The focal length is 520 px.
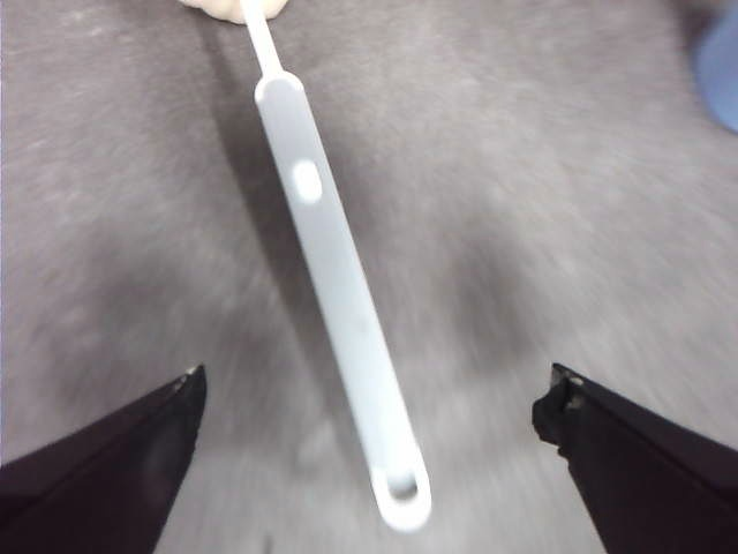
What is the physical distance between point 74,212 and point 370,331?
122 millimetres

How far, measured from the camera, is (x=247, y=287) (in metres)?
0.20

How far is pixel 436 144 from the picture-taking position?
22.4 centimetres

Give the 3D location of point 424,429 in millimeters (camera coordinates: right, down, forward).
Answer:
(18, 57, 197)

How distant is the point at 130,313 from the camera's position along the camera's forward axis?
0.19 m

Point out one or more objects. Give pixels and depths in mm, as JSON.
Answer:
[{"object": "slim grey-handled cup brush", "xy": [333, 270], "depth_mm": 194}]

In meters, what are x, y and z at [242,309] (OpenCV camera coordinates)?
(-0.051, 0.012, 0.199)

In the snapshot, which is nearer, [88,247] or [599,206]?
[88,247]

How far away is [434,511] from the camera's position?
0.19 meters

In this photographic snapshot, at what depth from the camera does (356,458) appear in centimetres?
19.1

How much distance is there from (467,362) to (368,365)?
41 mm

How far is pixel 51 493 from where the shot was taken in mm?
79

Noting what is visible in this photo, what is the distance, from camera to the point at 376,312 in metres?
0.20

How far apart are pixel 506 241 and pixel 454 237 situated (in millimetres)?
22

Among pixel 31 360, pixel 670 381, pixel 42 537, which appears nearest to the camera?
pixel 42 537

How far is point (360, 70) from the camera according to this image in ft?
0.75

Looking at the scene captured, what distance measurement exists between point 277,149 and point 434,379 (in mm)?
107

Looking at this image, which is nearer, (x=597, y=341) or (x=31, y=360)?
(x=31, y=360)
